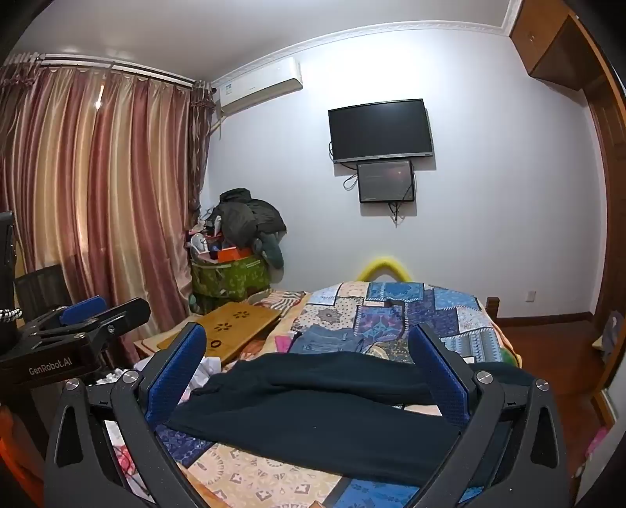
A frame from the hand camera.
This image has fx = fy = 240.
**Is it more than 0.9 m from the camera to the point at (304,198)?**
Yes.

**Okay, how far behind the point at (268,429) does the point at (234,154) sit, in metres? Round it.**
1.8

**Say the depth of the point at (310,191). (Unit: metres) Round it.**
1.8

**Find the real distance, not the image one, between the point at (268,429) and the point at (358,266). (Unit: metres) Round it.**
1.6

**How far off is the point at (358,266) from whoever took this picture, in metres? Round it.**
1.8

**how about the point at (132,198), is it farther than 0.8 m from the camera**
Yes.

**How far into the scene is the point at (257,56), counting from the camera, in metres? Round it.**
1.6

